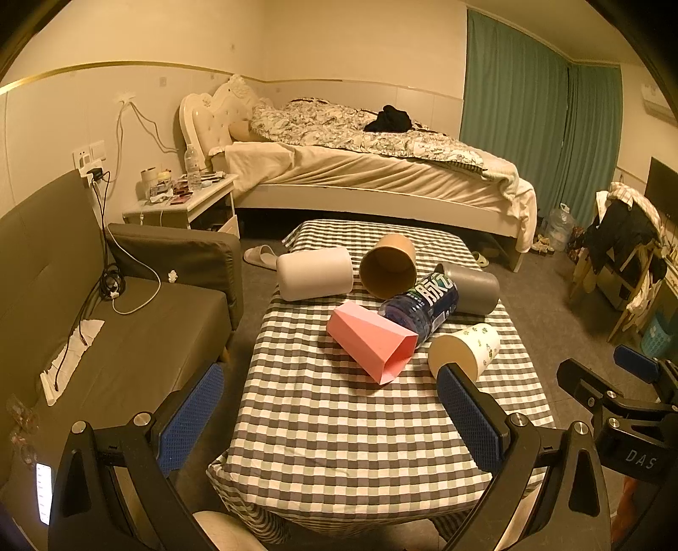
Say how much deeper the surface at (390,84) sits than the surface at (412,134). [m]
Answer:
0.42 m
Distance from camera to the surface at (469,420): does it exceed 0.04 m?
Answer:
Yep
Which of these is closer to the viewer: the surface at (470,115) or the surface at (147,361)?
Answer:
The surface at (147,361)
